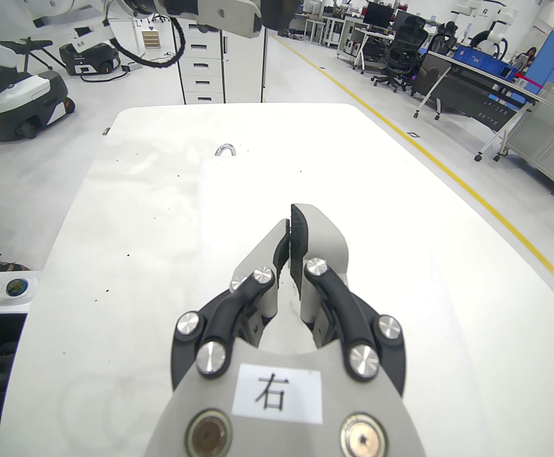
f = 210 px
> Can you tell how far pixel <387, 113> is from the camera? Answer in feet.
9.1 feet
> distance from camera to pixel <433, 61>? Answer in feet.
9.7 feet
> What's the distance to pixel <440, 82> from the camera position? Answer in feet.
8.4 feet
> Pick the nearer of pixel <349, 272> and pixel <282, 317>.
pixel <282, 317>
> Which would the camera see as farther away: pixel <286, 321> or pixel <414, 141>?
pixel <414, 141>
